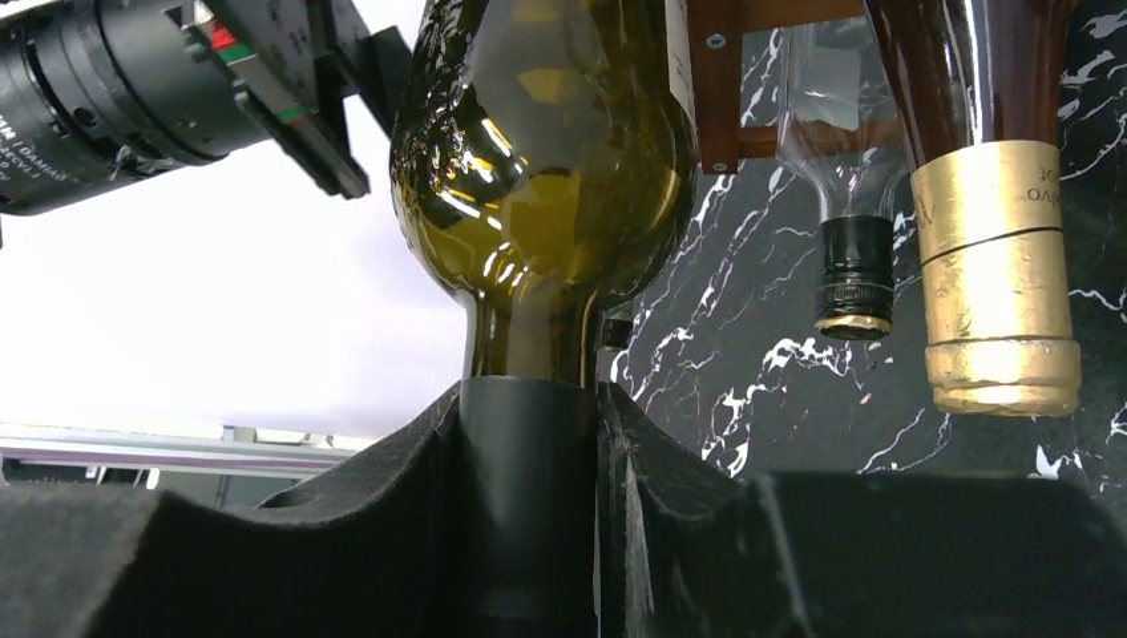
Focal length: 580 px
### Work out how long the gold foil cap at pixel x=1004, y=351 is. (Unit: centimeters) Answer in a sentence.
From one end to the other, the gold foil cap at pixel x=1004, y=351 is roughly 6.3 cm.

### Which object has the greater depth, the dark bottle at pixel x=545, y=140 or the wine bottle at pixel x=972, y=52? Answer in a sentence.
Looking at the dark bottle at pixel x=545, y=140 and the wine bottle at pixel x=972, y=52, the one further back is the wine bottle.

